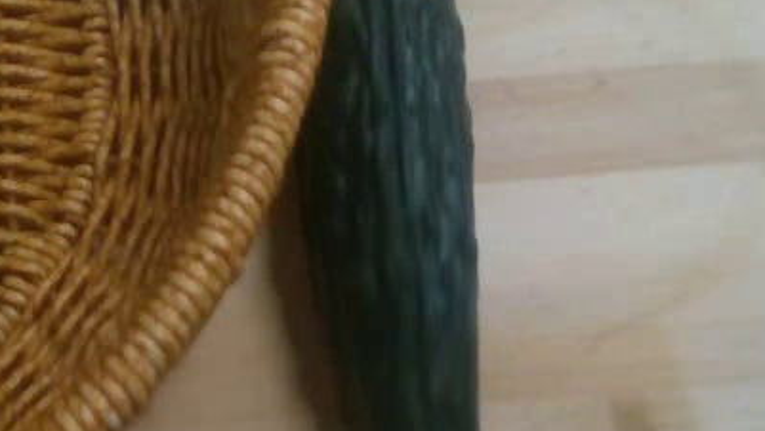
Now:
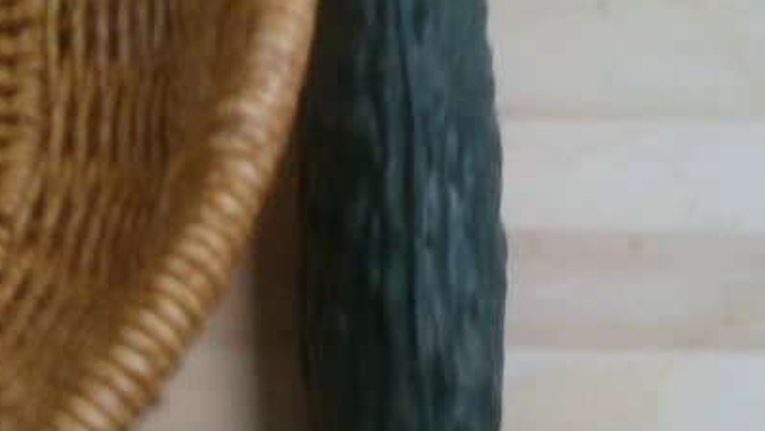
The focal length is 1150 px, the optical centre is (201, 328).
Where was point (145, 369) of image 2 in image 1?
[226, 243]
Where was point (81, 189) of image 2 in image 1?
[149, 125]
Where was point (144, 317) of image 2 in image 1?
[219, 203]
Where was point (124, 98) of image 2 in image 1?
[180, 41]
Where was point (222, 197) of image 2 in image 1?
[273, 100]
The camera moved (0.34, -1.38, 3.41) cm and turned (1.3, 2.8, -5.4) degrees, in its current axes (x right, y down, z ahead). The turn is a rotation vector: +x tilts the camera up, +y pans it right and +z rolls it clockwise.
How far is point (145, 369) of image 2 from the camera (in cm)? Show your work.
Same point in image 1: (226, 243)
Lens distortion: small
Without the rotation = (226, 243) rotated by (-1.3, -2.8, 5.4) degrees = (177, 269)
Shift in y = 269 - 369 = -100 px
Pixels from centre = 269 - 328 = -59 px
Depth = (focal length * move down - pixels from centre * move ahead) / shift = (1150 * (-1.38) - (-59) * 3.41) / (-100) = (-1587 - (-201.19)) / (-100) = -1385.81 / (-100) = 13.9 cm
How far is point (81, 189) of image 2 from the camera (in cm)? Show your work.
Same point in image 1: (149, 125)
Lens distortion: small
Without the rotation = (149, 125) rotated by (-1.3, -2.8, 5.4) degrees = (111, 145)
Shift in y = 145 - 189 = -44 px
Pixels from centre = 145 - 328 = -183 px
Depth = (focal length * move down - pixels from centre * move ahead) / shift = (1150 * (-1.38) - (-183) * 3.41) / (-44) = (-1587 - (-624.03)) / (-44) = -962.97 / (-44) = 21.9 cm
